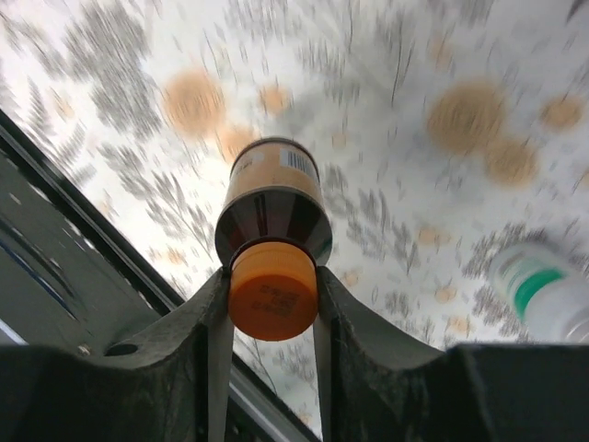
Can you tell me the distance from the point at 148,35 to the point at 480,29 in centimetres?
20.1

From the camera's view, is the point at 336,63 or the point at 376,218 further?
the point at 376,218

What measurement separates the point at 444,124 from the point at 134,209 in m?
0.220

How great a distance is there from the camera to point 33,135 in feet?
0.904

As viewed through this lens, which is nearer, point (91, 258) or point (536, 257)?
point (536, 257)

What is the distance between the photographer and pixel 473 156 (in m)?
0.257

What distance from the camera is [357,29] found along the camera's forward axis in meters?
0.239

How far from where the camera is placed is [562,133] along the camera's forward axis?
249mm

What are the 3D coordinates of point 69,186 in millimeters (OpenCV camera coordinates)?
(-167, -26, 286)

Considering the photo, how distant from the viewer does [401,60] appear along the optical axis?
243 millimetres

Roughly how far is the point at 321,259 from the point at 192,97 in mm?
164

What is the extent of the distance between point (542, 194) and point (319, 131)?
0.489ft

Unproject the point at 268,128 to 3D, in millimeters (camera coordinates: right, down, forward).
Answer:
(-17, -61, 261)

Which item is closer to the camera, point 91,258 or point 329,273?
point 329,273

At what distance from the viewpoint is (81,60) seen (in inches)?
10.07

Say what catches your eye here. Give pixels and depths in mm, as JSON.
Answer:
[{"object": "green label", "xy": [534, 284], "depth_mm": 230}, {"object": "dark amber cylindrical bottle", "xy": [273, 207], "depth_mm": 140}, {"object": "floral tablecloth", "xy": [398, 110], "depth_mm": 252}]

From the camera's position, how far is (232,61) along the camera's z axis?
0.249 meters

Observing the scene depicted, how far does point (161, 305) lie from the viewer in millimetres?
313
